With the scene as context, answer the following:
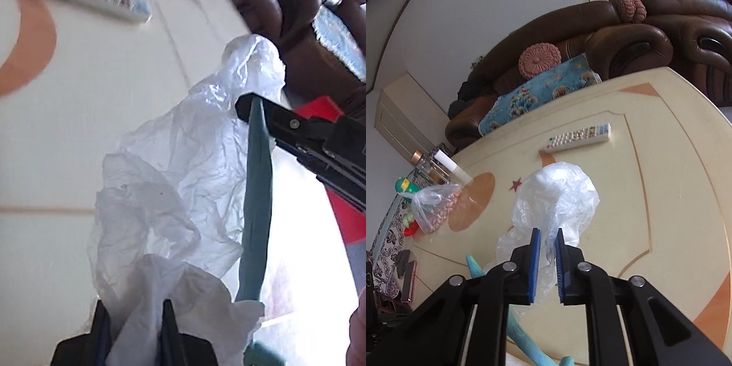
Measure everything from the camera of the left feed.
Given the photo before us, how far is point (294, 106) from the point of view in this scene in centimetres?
179.1

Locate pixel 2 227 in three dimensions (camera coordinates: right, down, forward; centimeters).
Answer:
(-10.9, 2.5, 19.1)

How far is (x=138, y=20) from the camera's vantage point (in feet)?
1.250

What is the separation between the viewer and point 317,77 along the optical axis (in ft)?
5.267

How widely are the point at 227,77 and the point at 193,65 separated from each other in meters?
0.231

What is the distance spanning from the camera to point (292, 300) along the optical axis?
1.054 ft

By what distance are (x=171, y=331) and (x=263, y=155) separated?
0.108 metres

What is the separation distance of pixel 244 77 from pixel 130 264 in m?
0.139

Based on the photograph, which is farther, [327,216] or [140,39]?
[327,216]

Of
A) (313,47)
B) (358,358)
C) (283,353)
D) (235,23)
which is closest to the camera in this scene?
(358,358)

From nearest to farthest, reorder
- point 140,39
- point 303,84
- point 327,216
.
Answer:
point 140,39 < point 327,216 < point 303,84

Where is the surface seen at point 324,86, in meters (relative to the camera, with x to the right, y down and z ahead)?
(0.751, -0.518, 1.702)

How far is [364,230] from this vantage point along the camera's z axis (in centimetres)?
54.6

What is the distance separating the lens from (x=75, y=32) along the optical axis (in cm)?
31.7

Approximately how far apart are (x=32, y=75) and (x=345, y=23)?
86.88 inches

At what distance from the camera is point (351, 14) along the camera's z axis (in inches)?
74.18

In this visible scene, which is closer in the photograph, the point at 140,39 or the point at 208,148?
the point at 208,148

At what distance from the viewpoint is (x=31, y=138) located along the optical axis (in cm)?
23.2

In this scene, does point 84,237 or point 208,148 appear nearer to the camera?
point 208,148

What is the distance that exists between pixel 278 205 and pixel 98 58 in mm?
242

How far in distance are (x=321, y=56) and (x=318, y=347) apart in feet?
4.723

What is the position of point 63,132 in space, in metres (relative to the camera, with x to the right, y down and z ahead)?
(-0.089, -0.039, 0.251)

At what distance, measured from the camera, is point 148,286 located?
10.4cm
